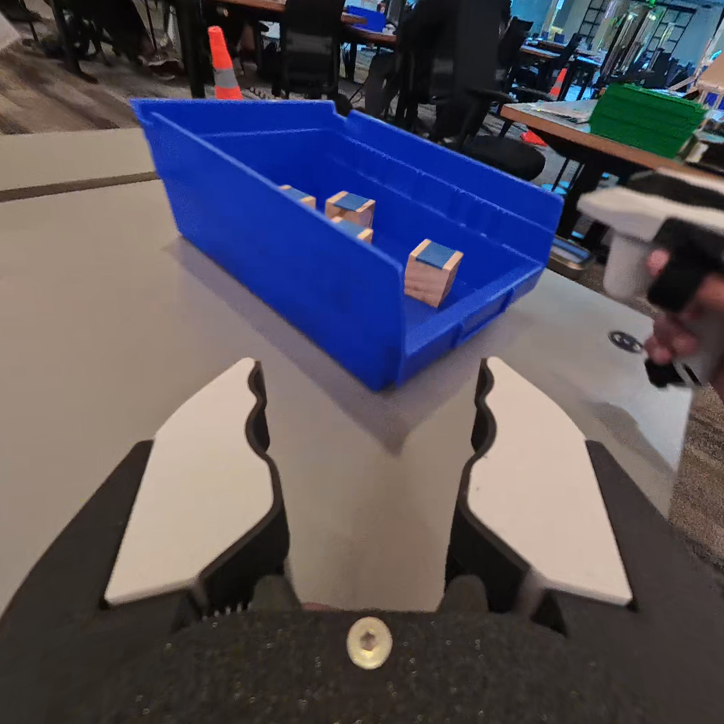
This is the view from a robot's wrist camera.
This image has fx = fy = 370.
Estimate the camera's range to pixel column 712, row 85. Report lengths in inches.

63.9in

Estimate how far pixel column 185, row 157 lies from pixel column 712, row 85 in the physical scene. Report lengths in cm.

236.2cm

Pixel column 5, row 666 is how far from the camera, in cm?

4.9cm

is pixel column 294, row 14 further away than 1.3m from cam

yes

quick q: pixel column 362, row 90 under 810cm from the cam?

yes

